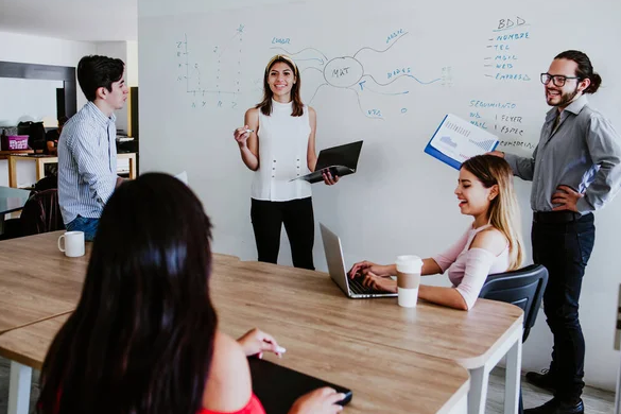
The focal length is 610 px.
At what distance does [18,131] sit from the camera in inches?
335

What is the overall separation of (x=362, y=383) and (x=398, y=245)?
2.09 m

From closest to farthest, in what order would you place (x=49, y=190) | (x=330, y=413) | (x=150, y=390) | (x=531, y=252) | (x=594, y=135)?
1. (x=150, y=390)
2. (x=330, y=413)
3. (x=594, y=135)
4. (x=531, y=252)
5. (x=49, y=190)

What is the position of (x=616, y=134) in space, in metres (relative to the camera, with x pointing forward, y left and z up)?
(2.38, -1.20, 0.28)

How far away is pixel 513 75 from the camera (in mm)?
2865

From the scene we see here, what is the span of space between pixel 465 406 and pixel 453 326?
301mm

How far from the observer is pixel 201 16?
3.90 metres

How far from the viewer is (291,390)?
47.7 inches

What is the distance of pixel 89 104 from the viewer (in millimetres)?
2619

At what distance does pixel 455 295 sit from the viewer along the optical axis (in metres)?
1.74

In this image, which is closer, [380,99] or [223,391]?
[223,391]

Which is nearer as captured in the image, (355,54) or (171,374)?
(171,374)

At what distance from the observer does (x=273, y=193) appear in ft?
10.3

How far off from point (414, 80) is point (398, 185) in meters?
0.56

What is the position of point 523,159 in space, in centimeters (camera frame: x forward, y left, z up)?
(274, -96, 21)

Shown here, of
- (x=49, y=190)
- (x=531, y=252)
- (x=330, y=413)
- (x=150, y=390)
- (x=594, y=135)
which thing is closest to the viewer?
(x=150, y=390)

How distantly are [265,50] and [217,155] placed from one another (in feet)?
2.47

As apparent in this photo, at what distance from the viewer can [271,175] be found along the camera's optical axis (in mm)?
3160

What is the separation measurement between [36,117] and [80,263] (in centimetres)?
874

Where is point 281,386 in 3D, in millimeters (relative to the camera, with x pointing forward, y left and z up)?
(1226, 58, -363)

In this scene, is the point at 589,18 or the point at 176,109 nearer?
the point at 589,18

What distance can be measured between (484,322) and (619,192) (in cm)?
140

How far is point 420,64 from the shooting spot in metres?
3.11
